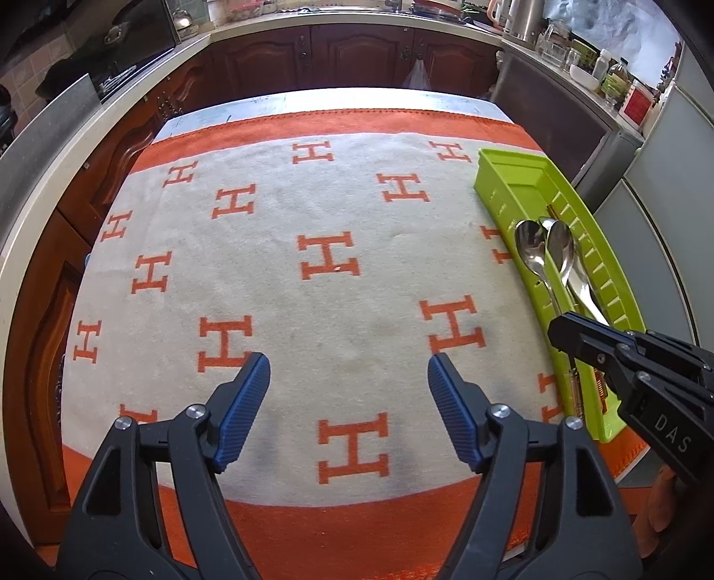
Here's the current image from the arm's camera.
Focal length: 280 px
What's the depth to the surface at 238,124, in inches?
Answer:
13.3 inches
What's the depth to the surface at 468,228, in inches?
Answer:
9.7 inches
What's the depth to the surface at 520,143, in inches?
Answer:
13.5 inches
